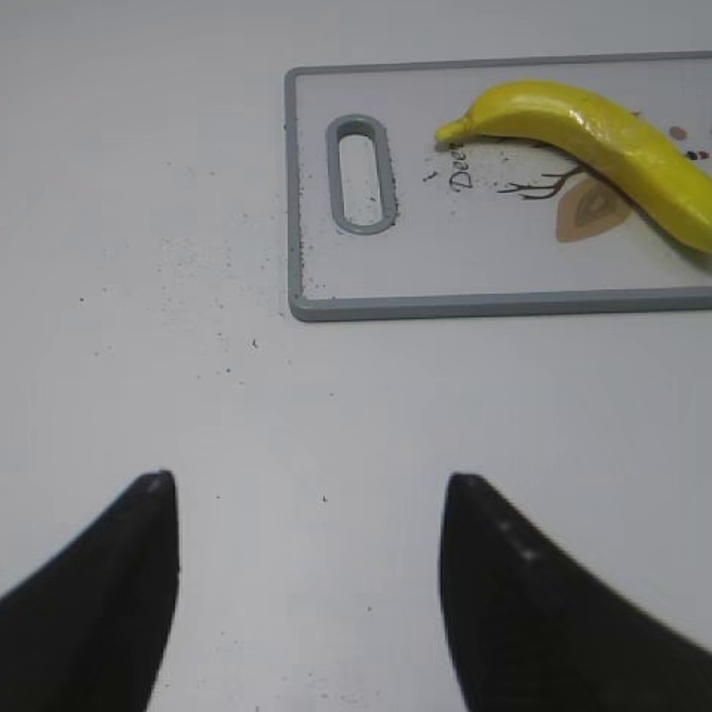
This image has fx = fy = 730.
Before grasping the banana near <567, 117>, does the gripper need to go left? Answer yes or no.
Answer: no
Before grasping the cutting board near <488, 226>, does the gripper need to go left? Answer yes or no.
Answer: no
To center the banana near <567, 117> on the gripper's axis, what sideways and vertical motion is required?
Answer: 0.162 m right, 0.040 m up
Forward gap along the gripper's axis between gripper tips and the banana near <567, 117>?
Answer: 0.367 m
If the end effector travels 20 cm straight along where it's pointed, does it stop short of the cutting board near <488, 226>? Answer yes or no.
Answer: yes
